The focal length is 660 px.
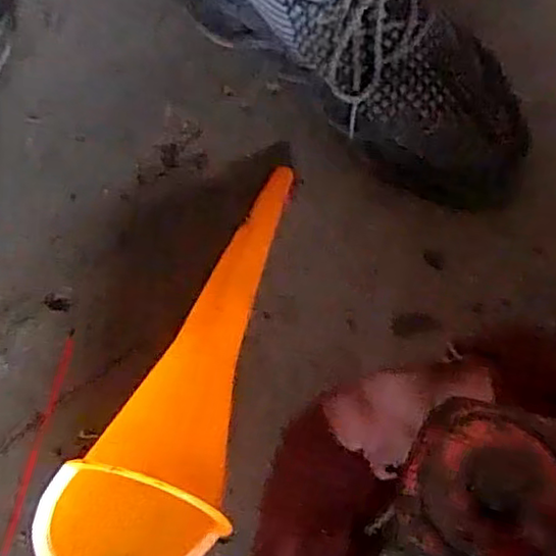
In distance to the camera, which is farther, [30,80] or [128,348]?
[30,80]

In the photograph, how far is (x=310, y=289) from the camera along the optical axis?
0.40 meters

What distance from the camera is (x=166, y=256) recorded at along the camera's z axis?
40.4cm

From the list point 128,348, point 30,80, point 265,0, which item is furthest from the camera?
point 30,80

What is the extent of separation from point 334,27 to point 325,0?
15 mm

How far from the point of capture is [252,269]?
37.3cm

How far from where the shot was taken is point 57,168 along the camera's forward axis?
438 millimetres

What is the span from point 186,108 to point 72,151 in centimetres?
8.2

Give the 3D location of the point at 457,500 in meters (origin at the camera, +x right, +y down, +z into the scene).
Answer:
(0.069, 0.086, 0.246)

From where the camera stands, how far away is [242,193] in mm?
429

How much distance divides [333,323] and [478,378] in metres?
0.09

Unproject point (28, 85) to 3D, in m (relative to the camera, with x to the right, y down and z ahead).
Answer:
(-0.173, -0.131, 0.475)

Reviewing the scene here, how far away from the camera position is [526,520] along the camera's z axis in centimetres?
24.7

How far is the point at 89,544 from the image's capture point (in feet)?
0.96

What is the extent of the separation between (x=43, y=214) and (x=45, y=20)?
0.565ft

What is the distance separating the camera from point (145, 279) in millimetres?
397

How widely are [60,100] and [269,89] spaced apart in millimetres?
144

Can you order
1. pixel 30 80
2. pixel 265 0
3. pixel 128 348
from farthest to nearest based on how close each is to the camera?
pixel 30 80, pixel 265 0, pixel 128 348

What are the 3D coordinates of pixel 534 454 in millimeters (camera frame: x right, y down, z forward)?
(103, 71, 259)

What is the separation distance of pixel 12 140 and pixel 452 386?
0.32 metres

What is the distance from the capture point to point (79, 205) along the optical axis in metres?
0.42

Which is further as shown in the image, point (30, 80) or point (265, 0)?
point (30, 80)
